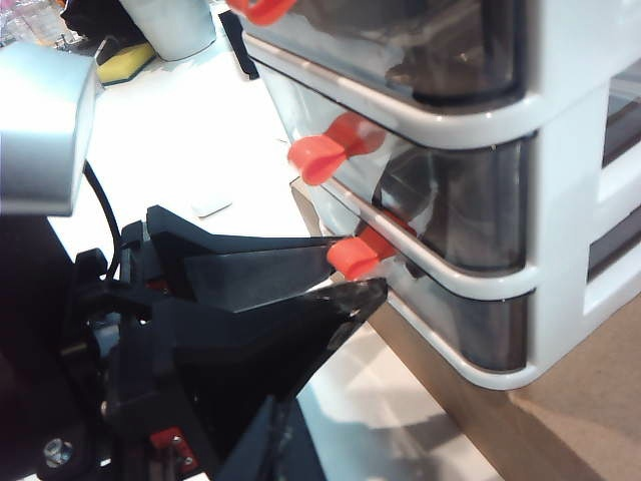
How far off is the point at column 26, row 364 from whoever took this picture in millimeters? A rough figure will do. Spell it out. one hundred twenty-nine millimetres
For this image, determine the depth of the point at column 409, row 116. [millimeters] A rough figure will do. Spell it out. one hundred seven millimetres
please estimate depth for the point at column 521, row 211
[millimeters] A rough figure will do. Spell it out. one hundred nine millimetres
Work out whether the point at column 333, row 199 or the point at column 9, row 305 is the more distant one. the point at column 333, row 199
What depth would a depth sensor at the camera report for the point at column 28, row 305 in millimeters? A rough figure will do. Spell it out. one hundred twenty-nine millimetres
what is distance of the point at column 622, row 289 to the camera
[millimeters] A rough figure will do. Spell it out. one hundred fifty-eight millimetres
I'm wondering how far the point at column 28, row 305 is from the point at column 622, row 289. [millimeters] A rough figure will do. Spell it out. one hundred eighty-eight millimetres
